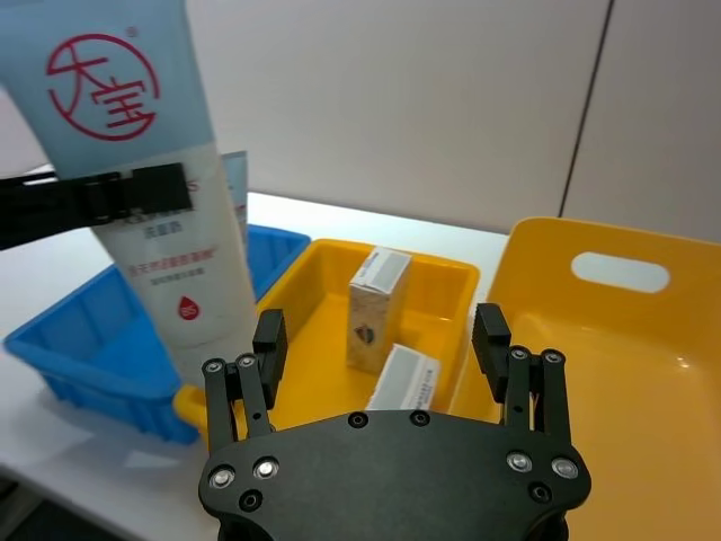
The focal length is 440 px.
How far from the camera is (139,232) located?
200 millimetres

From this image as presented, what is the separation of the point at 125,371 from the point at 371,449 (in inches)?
14.81

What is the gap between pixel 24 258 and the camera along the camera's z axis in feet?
1.874

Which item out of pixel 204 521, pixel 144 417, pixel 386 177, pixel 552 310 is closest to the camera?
pixel 204 521

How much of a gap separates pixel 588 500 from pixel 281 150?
1.798 ft

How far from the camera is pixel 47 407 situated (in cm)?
38.5

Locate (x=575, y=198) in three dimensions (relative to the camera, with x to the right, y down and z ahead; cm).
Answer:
(25.1, -8.2, 51.9)

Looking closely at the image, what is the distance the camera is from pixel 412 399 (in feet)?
0.858

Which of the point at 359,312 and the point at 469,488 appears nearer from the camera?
the point at 469,488

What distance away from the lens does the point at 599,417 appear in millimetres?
353

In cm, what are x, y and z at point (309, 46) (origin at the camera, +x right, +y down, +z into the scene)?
(-6.5, -27.0, 53.6)

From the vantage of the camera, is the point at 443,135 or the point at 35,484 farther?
the point at 443,135

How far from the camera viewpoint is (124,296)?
44.5 cm

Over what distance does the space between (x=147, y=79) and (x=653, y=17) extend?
1.454 feet

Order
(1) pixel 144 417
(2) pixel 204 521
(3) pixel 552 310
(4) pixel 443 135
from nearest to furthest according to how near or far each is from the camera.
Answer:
1. (2) pixel 204 521
2. (1) pixel 144 417
3. (3) pixel 552 310
4. (4) pixel 443 135

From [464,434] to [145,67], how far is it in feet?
0.583

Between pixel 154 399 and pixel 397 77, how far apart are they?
423 mm

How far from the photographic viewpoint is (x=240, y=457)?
0.115 m

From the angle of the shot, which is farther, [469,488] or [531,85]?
[531,85]

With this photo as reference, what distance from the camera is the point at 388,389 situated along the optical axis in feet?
0.875

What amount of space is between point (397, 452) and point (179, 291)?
0.157 meters

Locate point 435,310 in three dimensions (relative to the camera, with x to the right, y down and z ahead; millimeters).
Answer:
(75, 43, 452)

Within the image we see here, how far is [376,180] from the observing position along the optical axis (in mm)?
610
